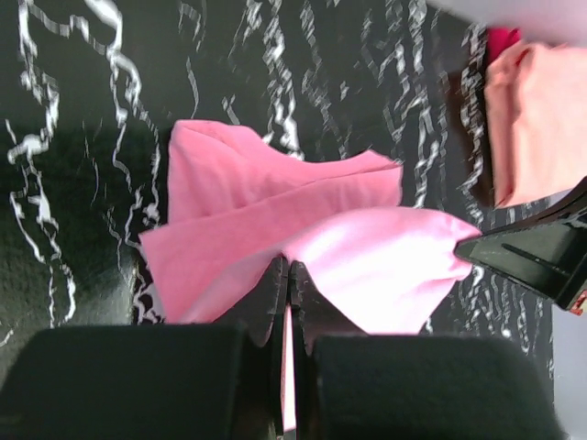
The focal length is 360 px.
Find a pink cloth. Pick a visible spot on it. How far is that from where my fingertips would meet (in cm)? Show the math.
Where the fingertips would meet: pixel (290, 269), depth ≈ 14.9 cm
Pink cloth: pixel (537, 84), depth ≈ 48.5 cm
Forward = object depth - fingertip depth = 48.5 - 14.9 = 33.6 cm
Right of the fingertips ≈ 33.4 cm
Down from the fingertips ≈ -21.0 cm
Total distance = √(forward² + right² + down²) = √(33.6² + 33.4² + (-21.0)²) = 51.8 cm
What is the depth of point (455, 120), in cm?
47.6
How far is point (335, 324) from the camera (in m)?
0.082
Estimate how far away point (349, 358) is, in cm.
3.2
